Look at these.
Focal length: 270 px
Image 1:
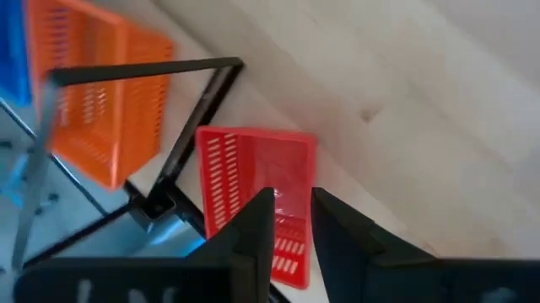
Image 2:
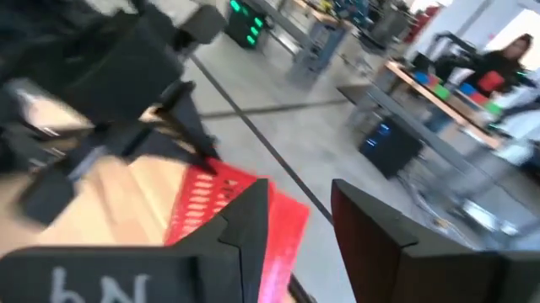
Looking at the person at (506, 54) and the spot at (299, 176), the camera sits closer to the spot at (299, 176).
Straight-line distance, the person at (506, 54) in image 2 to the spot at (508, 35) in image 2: 76.3 cm.
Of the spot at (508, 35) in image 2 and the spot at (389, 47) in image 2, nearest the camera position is the spot at (508, 35) in image 2.
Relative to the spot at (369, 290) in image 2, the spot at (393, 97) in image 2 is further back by 288.8 cm.
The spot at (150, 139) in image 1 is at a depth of 29.9 cm.
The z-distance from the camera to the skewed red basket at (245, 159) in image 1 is 30.2 cm.
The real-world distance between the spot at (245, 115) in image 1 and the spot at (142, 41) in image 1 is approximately 12.2 cm.
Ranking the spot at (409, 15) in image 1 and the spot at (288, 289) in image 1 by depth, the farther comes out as the spot at (288, 289) in image 1.
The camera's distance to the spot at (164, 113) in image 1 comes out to 30.5 cm.
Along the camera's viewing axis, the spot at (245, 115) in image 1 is 30.2 cm out.
